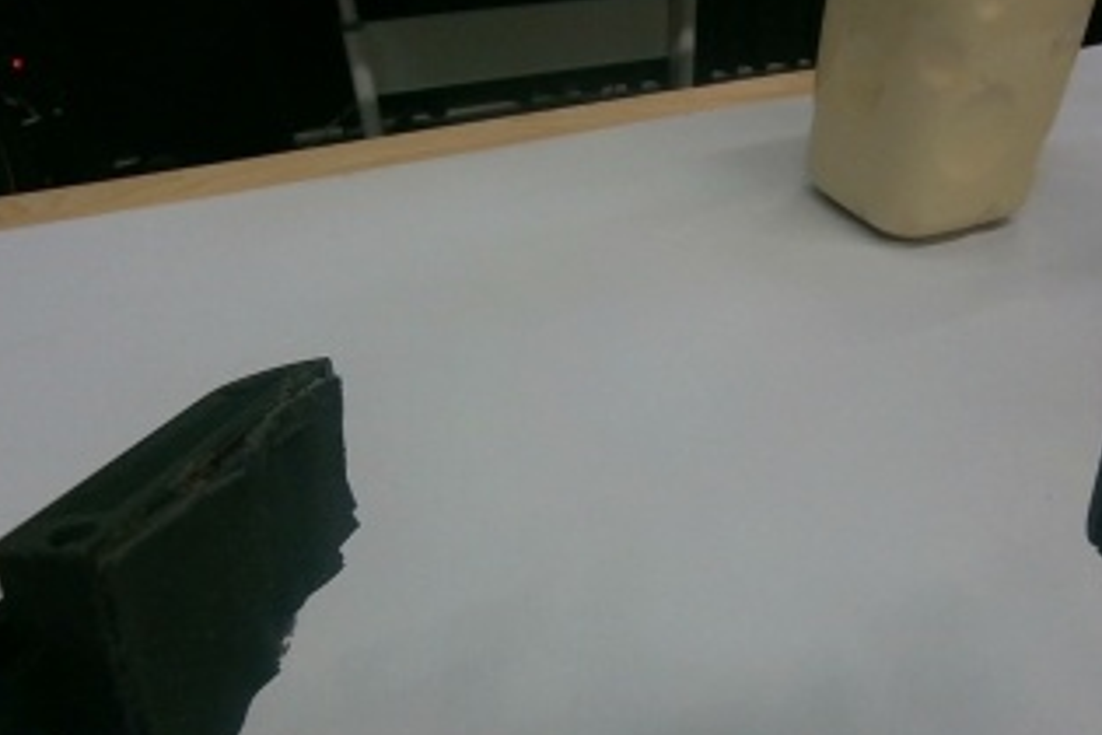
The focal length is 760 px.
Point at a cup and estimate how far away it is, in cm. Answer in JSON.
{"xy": [953, 19], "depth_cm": 27.1}
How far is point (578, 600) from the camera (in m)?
0.185
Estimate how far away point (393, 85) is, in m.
1.628
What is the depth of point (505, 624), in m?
0.180
